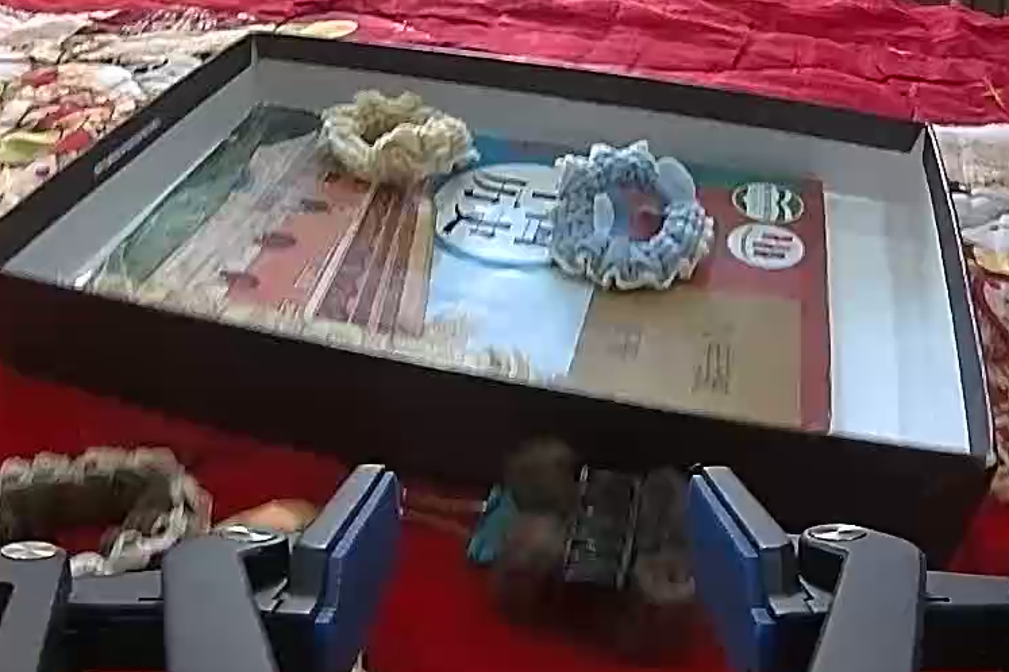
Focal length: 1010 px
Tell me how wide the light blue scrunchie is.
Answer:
roughly 2.3 inches
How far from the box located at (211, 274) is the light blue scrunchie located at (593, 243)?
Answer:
roughly 5.4 inches
